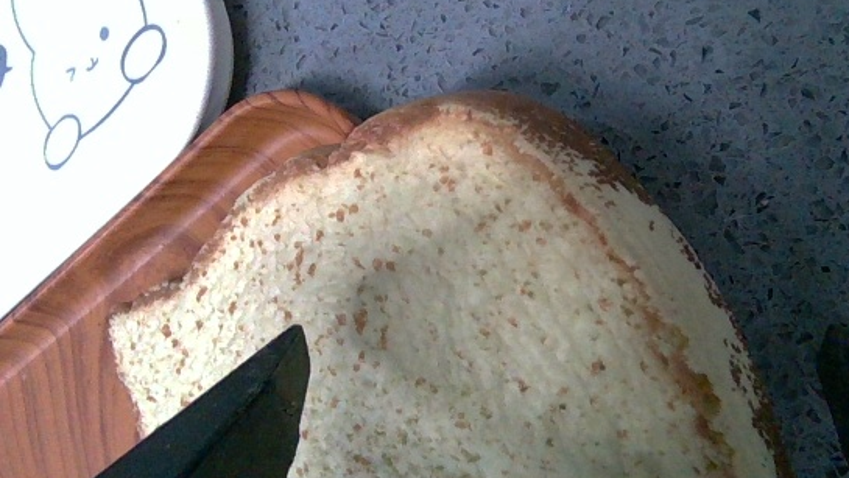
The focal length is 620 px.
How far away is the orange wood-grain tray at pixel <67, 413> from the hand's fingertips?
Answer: roughly 7.1 in
